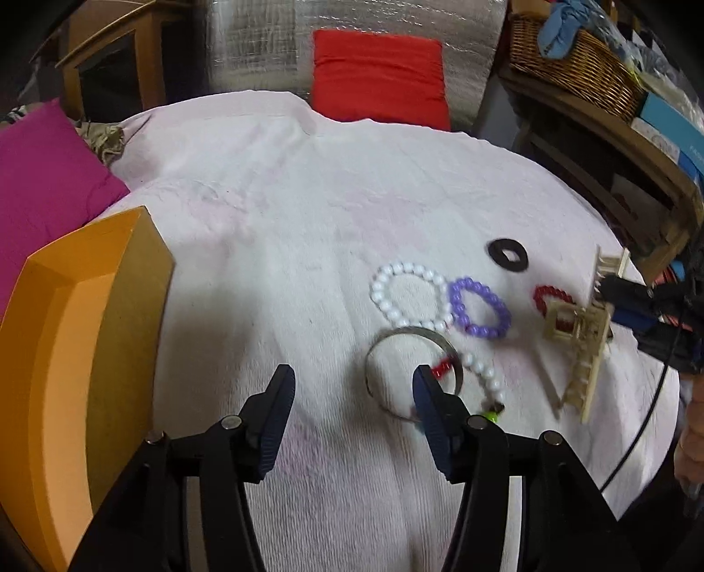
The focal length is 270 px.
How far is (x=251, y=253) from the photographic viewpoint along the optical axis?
219 millimetres

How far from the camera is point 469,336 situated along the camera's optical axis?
184 millimetres

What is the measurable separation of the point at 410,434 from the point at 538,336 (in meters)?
0.139

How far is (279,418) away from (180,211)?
270mm

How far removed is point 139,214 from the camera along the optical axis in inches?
5.45

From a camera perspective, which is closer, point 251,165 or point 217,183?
point 217,183

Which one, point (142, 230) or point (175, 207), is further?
point (175, 207)

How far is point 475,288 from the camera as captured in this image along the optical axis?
0.206m

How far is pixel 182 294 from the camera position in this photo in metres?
0.187

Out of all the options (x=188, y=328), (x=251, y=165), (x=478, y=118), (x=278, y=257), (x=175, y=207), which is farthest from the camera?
(x=478, y=118)

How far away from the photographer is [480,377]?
166 millimetres

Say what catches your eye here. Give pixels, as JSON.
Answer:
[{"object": "white bead bracelet", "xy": [409, 295]}, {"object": "silver bangle", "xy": [413, 370]}, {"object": "black ring", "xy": [507, 255]}, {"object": "black cable", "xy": [652, 405]}, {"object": "pink cushion", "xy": [48, 172]}, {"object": "purple bead bracelet", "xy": [479, 308]}]

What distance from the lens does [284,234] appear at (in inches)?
9.20

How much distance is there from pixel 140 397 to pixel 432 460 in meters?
0.180

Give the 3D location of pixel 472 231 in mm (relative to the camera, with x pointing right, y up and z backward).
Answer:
(125, 73, -255)

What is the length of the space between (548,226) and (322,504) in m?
0.415

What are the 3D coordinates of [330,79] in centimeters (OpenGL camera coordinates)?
(-5.9, 60.4, -54.9)

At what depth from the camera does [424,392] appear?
0.098 metres
